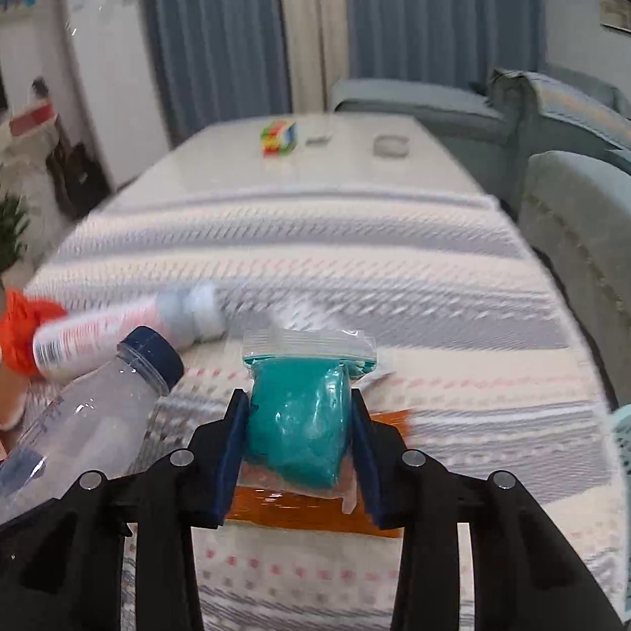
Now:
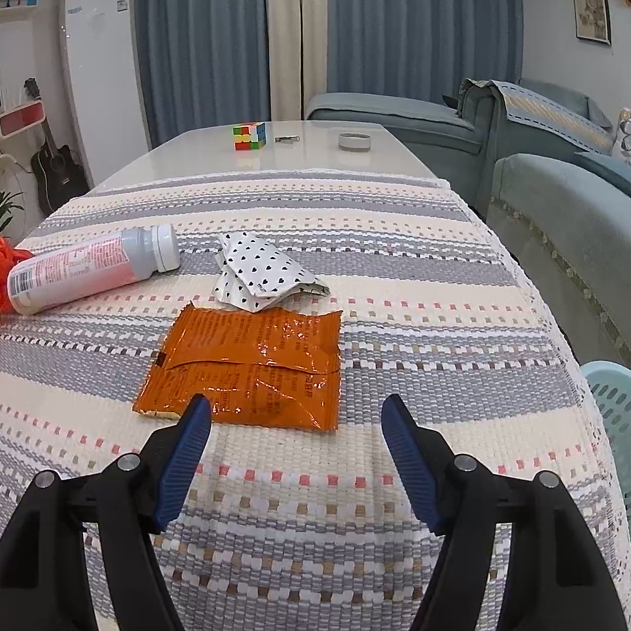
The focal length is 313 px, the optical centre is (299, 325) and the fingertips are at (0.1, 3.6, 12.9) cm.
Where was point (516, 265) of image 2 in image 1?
[569, 317]
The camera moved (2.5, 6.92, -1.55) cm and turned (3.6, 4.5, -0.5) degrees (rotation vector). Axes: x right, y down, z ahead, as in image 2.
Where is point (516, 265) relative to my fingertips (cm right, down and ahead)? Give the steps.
Match in image 1: (569, 317)
Lens distortion: too large to triangulate
Depth by eye ≈ 25.4 cm
Right of the camera ≈ 21.8 cm
Down from the camera ≈ -6.0 cm
From the fingertips = (right, down, depth) - fingertips = (21.8, -6.0, 25.4) - (0.1, 3.6, 12.9) = (21.7, -9.6, 12.5) cm
Would the fingertips close on that exact spot? no
